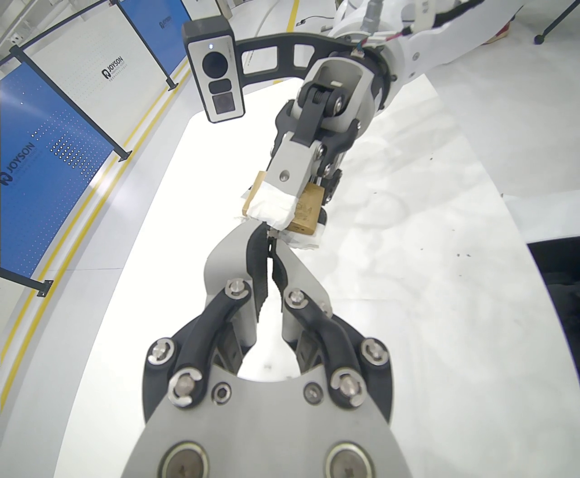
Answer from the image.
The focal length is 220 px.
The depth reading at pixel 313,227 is twelve centimetres.
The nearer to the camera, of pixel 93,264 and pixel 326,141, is pixel 326,141.
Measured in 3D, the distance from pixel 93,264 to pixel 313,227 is one hundred ninety-four centimetres.
